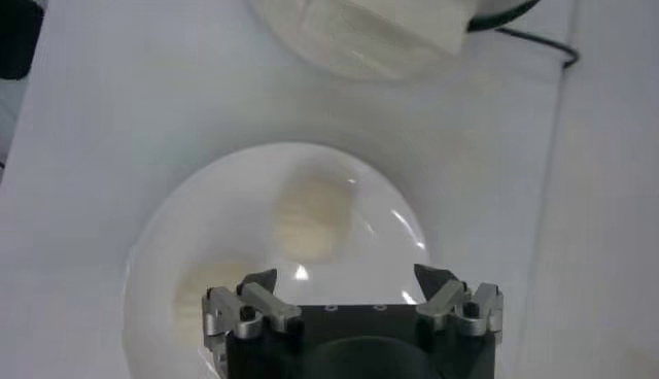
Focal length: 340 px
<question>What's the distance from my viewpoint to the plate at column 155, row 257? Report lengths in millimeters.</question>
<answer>306 mm.</answer>
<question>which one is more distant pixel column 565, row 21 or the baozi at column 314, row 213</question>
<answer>Pixel column 565, row 21.</answer>
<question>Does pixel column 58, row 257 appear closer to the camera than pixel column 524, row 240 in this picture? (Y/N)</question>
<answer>Y.</answer>
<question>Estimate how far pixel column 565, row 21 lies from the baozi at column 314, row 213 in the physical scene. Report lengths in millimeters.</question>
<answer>428 mm.</answer>
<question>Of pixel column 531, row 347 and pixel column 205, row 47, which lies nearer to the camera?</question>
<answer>Pixel column 205, row 47.</answer>
